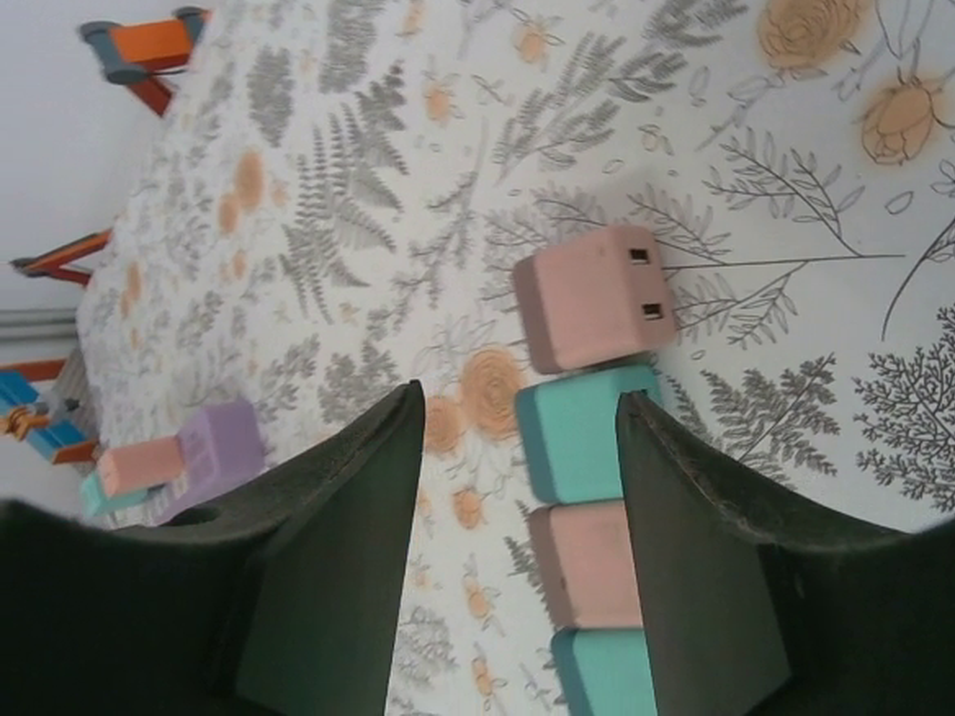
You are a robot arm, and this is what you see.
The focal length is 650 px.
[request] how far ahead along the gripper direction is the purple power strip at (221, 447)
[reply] Looks like 0.122 meters.
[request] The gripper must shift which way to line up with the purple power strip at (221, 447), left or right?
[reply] Should be left.
